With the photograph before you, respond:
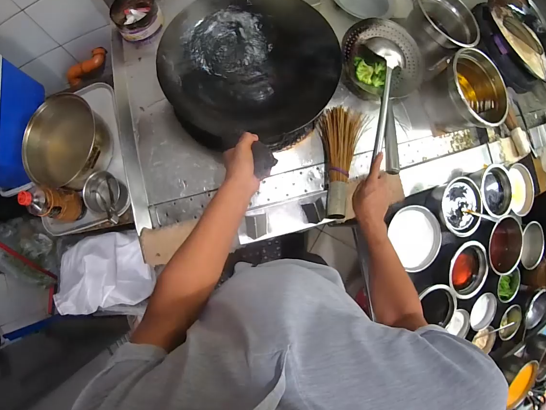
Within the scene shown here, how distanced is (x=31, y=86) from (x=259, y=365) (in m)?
1.22

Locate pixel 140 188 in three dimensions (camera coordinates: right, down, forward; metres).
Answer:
(-0.362, -0.041, 0.754)

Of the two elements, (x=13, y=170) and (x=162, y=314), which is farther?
(x=13, y=170)

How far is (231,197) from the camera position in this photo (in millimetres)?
506

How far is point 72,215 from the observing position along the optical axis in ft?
2.25

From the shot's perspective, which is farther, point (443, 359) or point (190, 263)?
point (190, 263)

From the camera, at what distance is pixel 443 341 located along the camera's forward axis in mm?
242

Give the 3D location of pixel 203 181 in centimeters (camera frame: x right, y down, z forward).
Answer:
(-18.5, -6.4, 78.0)

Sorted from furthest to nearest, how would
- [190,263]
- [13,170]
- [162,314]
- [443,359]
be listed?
1. [13,170]
2. [190,263]
3. [162,314]
4. [443,359]

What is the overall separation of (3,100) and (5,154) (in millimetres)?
192

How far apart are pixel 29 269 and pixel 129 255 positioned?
62.5 centimetres

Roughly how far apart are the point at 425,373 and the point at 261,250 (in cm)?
119.9

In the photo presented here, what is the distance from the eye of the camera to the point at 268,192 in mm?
789

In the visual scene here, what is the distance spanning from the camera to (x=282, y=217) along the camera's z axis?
757 mm

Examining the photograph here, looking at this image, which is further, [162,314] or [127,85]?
[127,85]

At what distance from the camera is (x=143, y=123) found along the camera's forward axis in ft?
2.47

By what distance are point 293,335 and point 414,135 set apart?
742 mm

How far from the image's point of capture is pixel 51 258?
3.778 ft

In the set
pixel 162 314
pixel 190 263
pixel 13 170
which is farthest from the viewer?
pixel 13 170

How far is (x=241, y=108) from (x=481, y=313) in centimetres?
96.1

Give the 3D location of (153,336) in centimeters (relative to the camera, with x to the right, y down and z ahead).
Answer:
(-15.0, 17.6, 33.6)

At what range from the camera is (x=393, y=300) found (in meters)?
0.48

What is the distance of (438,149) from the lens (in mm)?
816
